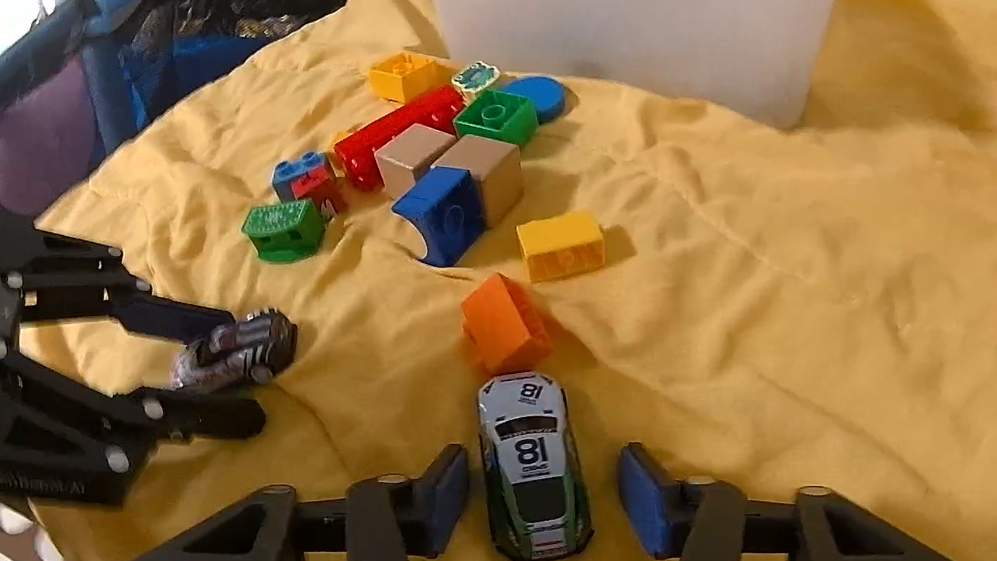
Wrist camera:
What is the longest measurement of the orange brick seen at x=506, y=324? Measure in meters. 0.035 m or so.
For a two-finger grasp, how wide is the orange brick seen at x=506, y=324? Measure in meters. I'd put it at 0.024 m.
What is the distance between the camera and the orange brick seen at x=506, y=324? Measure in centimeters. Close to 17.4 cm.
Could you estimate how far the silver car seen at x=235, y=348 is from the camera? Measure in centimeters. Around 17.4 cm.
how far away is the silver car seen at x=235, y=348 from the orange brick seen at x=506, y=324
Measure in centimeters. I'd say 10.5 cm.
